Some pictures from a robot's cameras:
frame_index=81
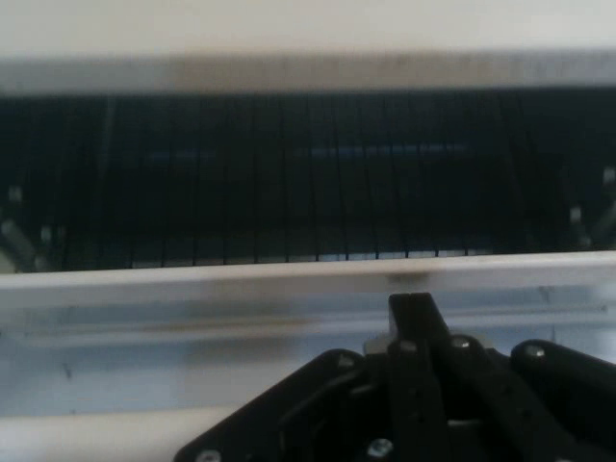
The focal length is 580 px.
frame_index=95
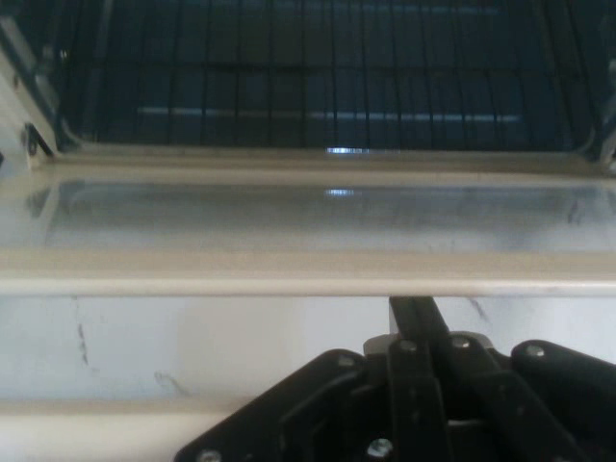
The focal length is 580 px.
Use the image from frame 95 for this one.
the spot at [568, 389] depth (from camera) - 13 centimeters.
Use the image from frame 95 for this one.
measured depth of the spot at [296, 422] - 11 centimeters.
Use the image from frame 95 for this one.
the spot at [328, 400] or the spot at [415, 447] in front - The spot at [415, 447].
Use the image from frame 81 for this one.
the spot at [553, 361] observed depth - 13 centimeters.
